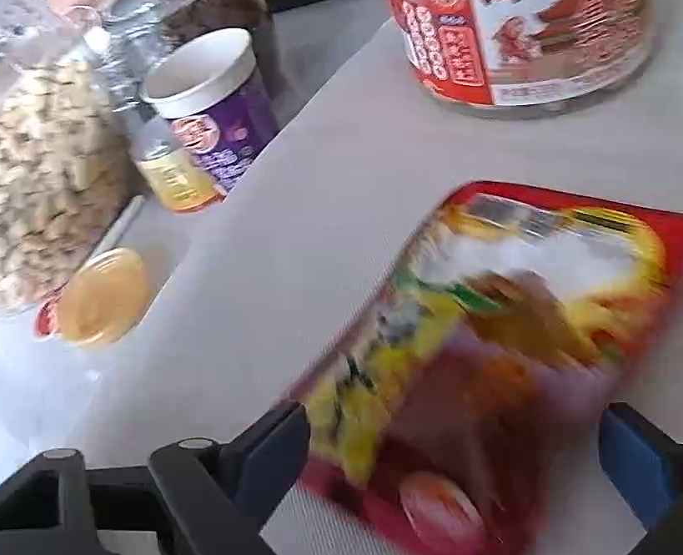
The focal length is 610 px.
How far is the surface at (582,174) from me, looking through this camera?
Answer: approx. 0.213 meters
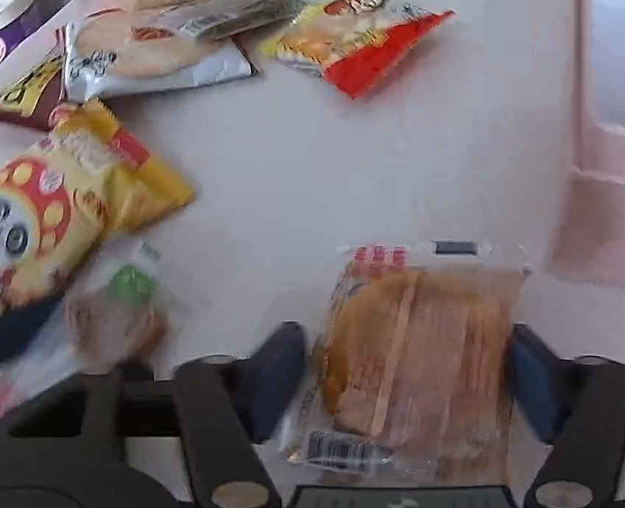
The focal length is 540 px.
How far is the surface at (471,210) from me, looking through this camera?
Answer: approx. 0.193 meters
